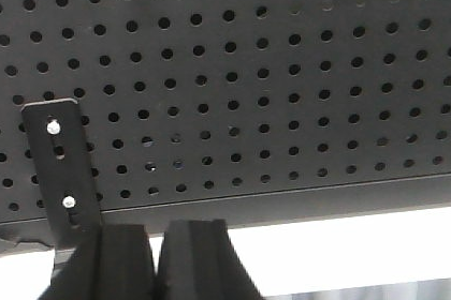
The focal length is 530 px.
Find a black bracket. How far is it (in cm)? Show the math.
Location: (56, 135)
Opposite edges: (37, 179), (91, 166)
Size in pixels = √((91 - 37)² + (179 - 166)²) = 56 px
True size ≈ 3.0 cm
Distance = focal length · true size / size in pixels = 530 · 3.0 / 56 = 28.4 cm
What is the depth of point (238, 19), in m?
0.262
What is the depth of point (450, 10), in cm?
26.2
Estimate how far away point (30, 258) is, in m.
0.312
